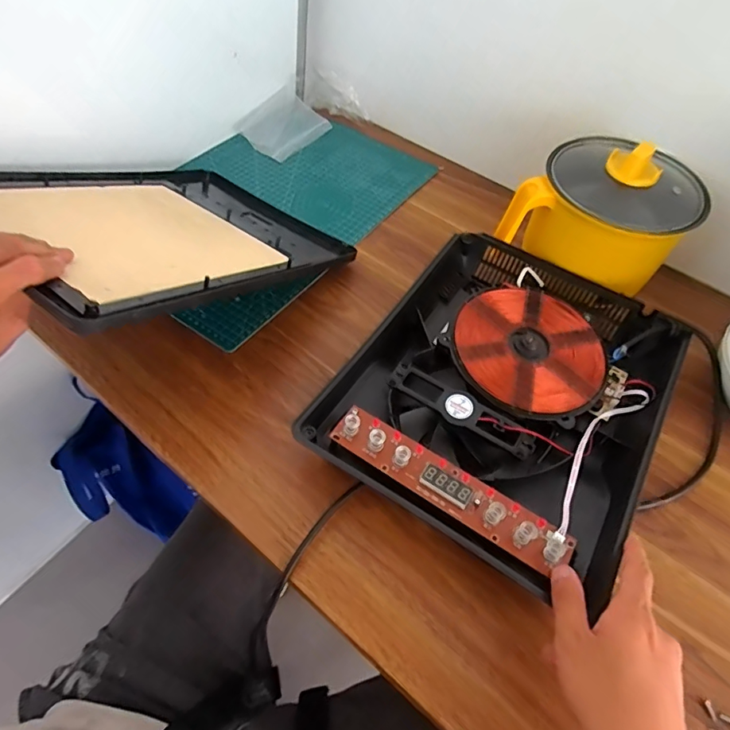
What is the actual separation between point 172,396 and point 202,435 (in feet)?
0.19

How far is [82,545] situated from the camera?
111.6 centimetres

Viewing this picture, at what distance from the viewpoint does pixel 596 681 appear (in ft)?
0.92

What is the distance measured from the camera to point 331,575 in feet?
1.28

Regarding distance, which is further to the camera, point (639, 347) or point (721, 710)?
point (639, 347)

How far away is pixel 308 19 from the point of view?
0.73m

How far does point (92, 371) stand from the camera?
18.96 inches

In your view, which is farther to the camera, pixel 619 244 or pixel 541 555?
pixel 619 244

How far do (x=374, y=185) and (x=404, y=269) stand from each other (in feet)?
0.52

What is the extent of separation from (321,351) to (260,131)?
435 millimetres

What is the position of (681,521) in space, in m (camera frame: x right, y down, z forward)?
(0.289, 0.143, 0.434)

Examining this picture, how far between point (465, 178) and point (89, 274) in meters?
0.57

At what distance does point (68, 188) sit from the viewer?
20.68 inches

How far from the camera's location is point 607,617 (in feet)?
1.00

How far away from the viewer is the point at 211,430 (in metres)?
0.47

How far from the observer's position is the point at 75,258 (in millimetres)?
401

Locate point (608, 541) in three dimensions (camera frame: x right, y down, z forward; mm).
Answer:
(195, 141, 380)

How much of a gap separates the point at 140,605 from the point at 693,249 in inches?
31.09

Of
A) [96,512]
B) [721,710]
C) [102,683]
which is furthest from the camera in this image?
[96,512]

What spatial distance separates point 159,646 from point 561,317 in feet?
1.77

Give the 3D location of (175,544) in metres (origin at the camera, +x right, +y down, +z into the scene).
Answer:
(-0.231, 0.218, 0.578)

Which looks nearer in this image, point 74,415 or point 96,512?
point 96,512

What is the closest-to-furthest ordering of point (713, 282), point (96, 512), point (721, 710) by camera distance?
point (721, 710) < point (713, 282) < point (96, 512)
